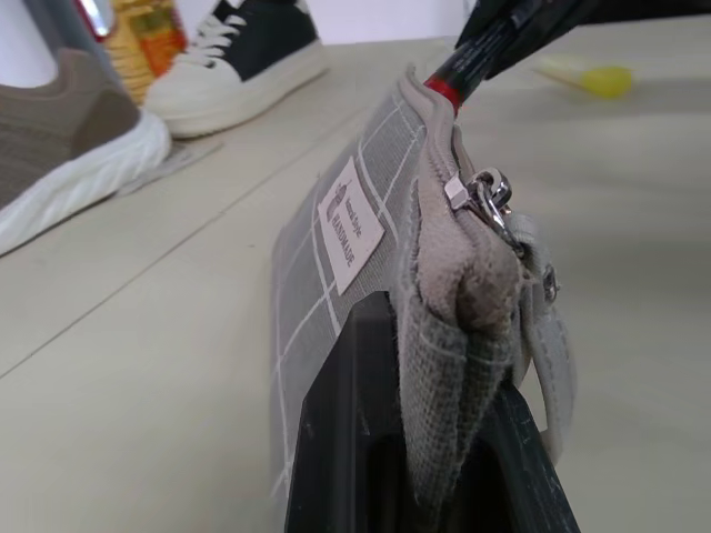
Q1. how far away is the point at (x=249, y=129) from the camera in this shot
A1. The point at (x=249, y=129) sits about 45 centimeters away.

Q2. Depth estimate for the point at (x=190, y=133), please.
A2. Depth: 45 centimeters.

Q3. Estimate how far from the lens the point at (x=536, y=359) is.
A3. About 7 centimeters from the camera.

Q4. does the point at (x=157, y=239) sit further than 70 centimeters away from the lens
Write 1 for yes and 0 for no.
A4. 0

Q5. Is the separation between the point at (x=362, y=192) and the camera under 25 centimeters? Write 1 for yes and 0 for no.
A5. 1

